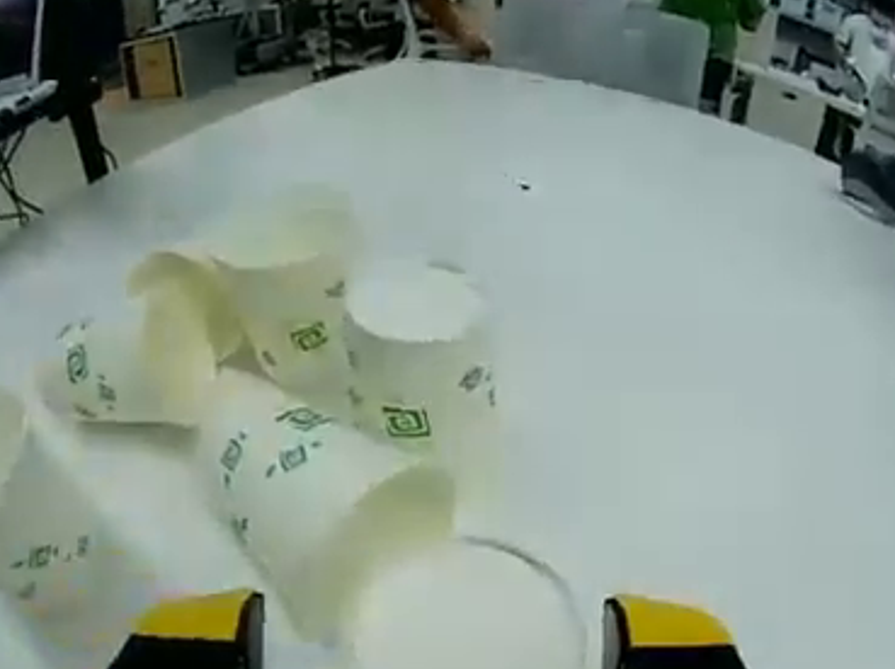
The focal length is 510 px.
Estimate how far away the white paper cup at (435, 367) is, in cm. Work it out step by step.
Real size ~ 5.3 cm
Edges: (351, 375), (491, 363)
Apparent size = sqrt((491 - 351)**2 + (375 - 363)**2) = 141 px
Depth = focal length * real size / apparent size = 510 * 5.3 / 141 = 19.2 cm
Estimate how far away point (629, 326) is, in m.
0.312
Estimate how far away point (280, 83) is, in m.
3.886
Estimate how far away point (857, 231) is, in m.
0.467
